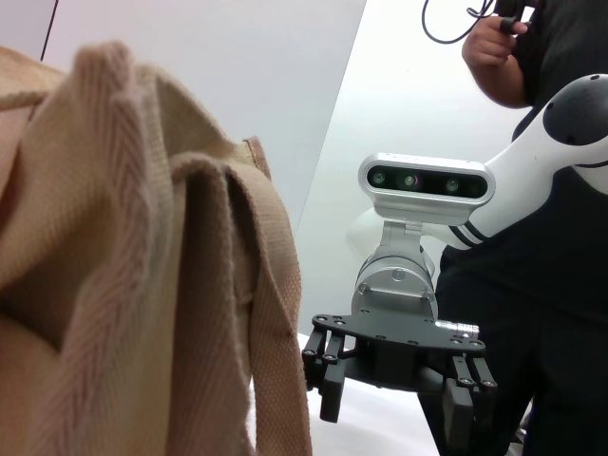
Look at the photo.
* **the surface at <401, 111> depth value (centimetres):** 210.5
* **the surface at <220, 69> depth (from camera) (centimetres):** 76.5
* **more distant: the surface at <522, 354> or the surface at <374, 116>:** surface at <374, 116>
